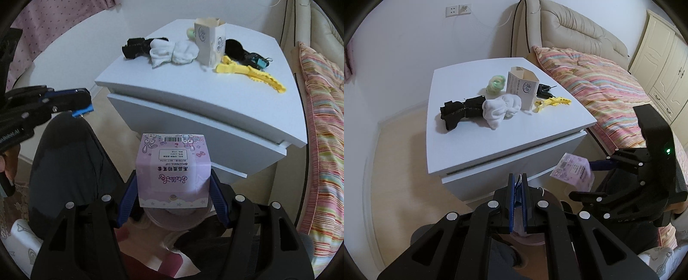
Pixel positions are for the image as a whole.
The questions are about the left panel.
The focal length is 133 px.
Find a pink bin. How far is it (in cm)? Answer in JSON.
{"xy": [172, 217], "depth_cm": 44.0}
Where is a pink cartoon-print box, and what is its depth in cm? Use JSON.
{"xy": [173, 167], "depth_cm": 10.5}
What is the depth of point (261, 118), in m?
0.120
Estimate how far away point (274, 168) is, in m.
0.496
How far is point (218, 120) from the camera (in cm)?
17.5
